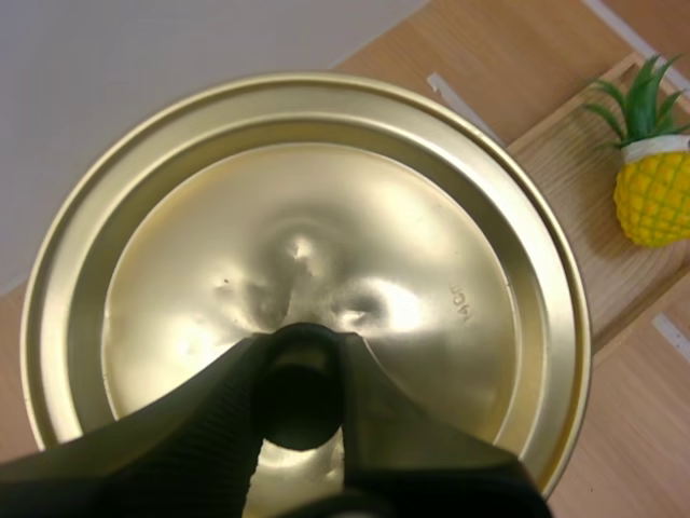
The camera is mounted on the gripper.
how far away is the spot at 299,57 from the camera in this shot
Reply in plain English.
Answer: It's roughly 13.8 in from the lens.
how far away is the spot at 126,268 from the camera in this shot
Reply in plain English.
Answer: It's roughly 6.0 in from the lens.
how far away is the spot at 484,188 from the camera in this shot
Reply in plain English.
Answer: It's roughly 5.8 in from the lens.
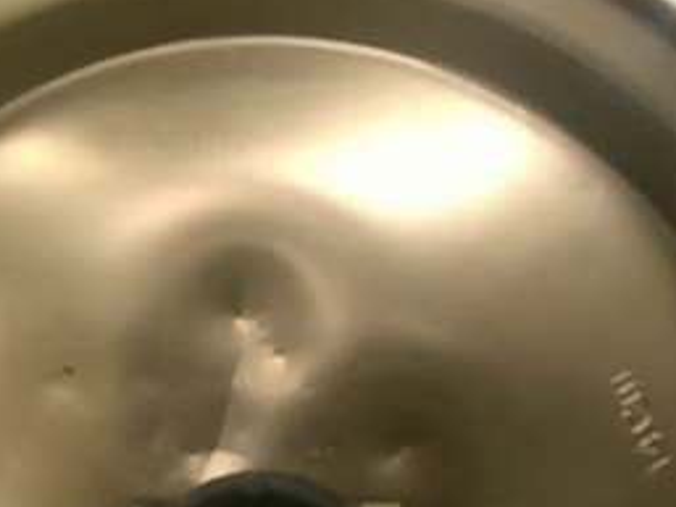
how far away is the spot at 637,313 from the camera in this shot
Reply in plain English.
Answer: It's roughly 5.9 in from the lens.
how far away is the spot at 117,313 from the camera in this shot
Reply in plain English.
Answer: It's roughly 6.0 in from the lens.
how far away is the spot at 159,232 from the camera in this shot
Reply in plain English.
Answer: It's roughly 6.0 in from the lens.
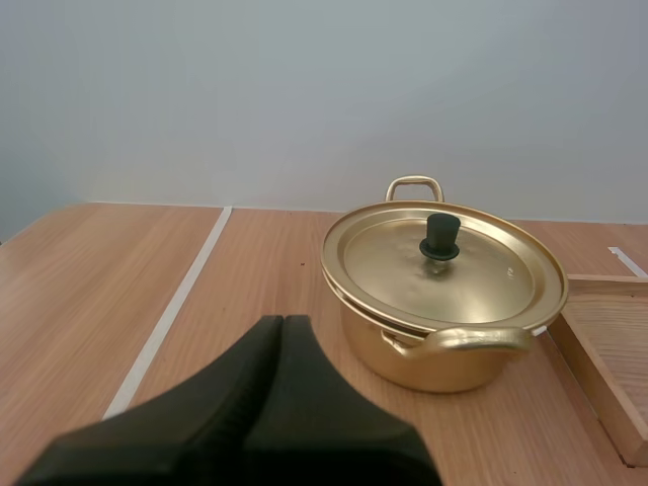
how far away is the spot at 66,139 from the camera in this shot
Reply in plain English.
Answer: It's roughly 18.4 in from the lens.
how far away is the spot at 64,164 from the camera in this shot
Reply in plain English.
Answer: It's roughly 19.2 in from the lens.
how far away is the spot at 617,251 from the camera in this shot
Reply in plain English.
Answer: It's roughly 17.1 in from the lens.
